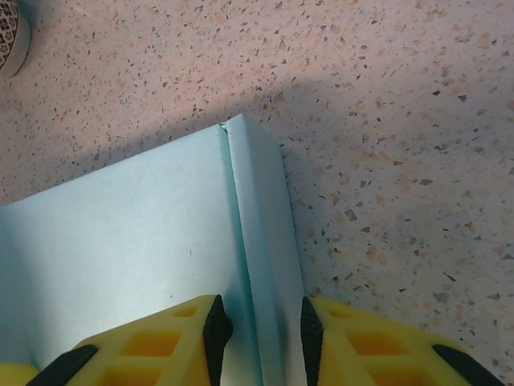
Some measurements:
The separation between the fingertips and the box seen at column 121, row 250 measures 58 millimetres.
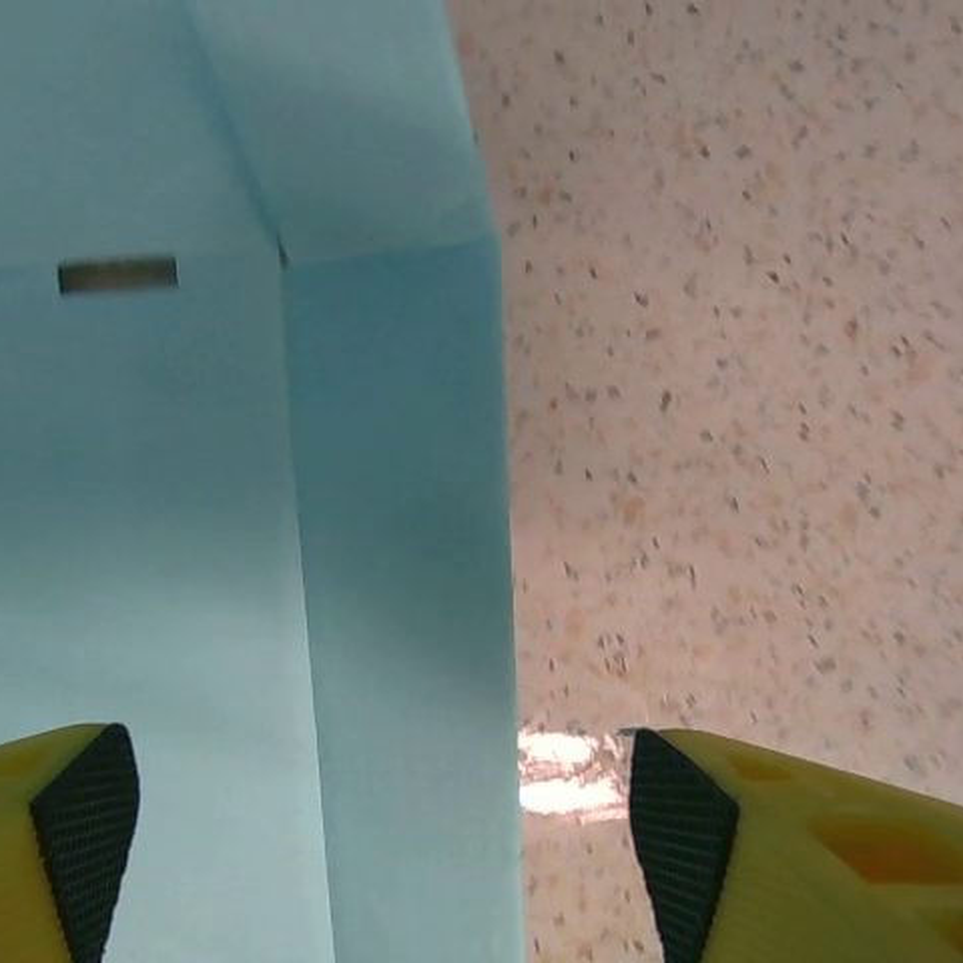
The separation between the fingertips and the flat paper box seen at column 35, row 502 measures 80 millimetres.
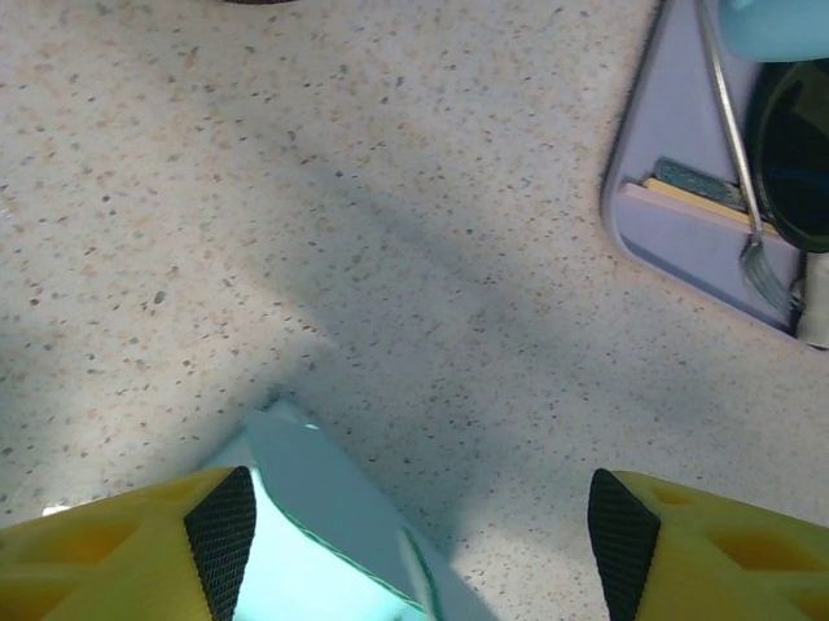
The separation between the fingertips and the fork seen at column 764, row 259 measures 381 millimetres.
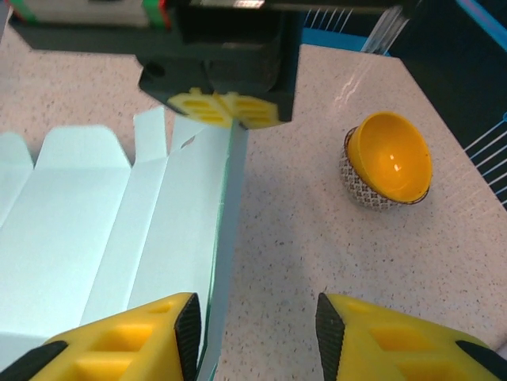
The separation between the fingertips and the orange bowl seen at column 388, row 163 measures 351 millimetres.
